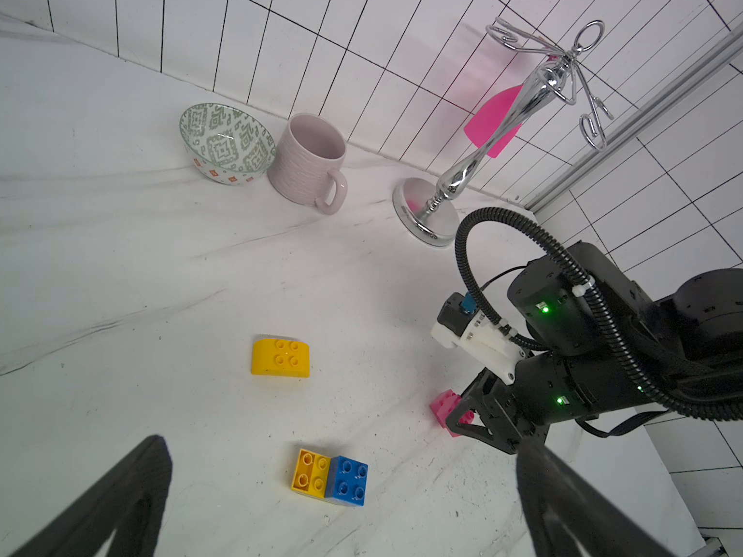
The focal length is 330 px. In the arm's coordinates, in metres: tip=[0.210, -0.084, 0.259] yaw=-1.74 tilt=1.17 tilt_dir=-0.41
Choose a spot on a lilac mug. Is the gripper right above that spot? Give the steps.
Lilac mug: pixel (305, 172)
Going straight down, the gripper lands at: (203, 503)
Gap right in the image ≈ 0.038 m
Gap up in the image ≈ 0.349 m
Image right, in the arm's axes = (cos(yaw), sin(yaw)) = (cos(-1.74), sin(-1.74)) = (-0.168, -0.986)
Image up, in the arm's axes = (-sin(yaw), cos(yaw)) = (0.986, -0.168)
Move = gap right · image right + gap up · image up = 0.038 · (-0.168, -0.986) + 0.349 · (0.986, -0.168) = (0.338, -0.096) m
Target = tip + move = (0.210, -0.084) + (0.338, -0.096) = (0.548, -0.180) m
Distance to move = √(0.338² + (-0.096)²) = 0.351 m
Lined up (within 0.02 m)? 0.351 ≥ 0.02, so no
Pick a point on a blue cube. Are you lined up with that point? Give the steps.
Blue cube: pixel (346, 481)
Going straight down, the gripper lands at: (203, 503)
Gap right in the image ≈ 0.116 m
Gap up in the image ≈ 0.016 m
Image right, in the arm's axes = (cos(yaw), sin(yaw)) = (cos(-1.74), sin(-1.74)) = (-0.168, -0.986)
Image up, in the arm's axes = (-sin(yaw), cos(yaw)) = (0.986, -0.168)
Move = gap right · image right + gap up · image up = 0.116 · (-0.168, -0.986) + 0.016 · (0.986, -0.168) = (-0.004, -0.117) m
Target = tip + move = (0.210, -0.084) + (-0.004, -0.117) = (0.206, -0.201) m
Distance to move = √((-0.004)² + (-0.117)²) = 0.117 m
Lined up (within 0.02 m)? 0.117 ≥ 0.02, so no
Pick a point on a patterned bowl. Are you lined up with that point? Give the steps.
Patterned bowl: pixel (230, 143)
Going straight down, the gripper lands at: (203, 503)
Gap right in the image ≈ -0.062 m, ignoring height (the point only appears right of the landing spot because of the viewpoint)
Gap up in the image ≈ 0.380 m
Image right, in the arm's axes = (cos(yaw), sin(yaw)) = (cos(-1.74), sin(-1.74)) = (-0.168, -0.986)
Image up, in the arm's axes = (-sin(yaw), cos(yaw)) = (0.986, -0.168)
Move = gap right · image right + gap up · image up = -0.062 · (-0.168, -0.986) + 0.380 · (0.986, -0.168) = (0.385, -0.003) m
Target = tip + move = (0.210, -0.084) + (0.385, -0.003) = (0.595, -0.087) m
Distance to move = √(0.385² + (-0.003)²) = 0.385 m
Lined up (within 0.02 m)? 0.385 ≥ 0.02, so no
